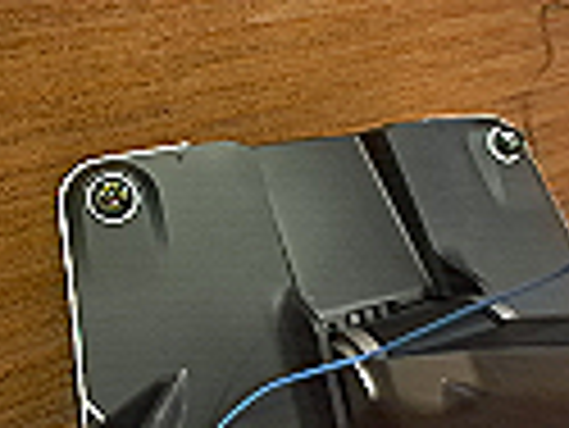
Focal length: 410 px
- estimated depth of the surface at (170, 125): 55.0 centimetres
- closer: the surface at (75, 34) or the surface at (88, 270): the surface at (88, 270)
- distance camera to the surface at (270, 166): 55.5 centimetres
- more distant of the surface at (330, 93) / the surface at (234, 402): the surface at (330, 93)
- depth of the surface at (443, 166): 58.8 centimetres
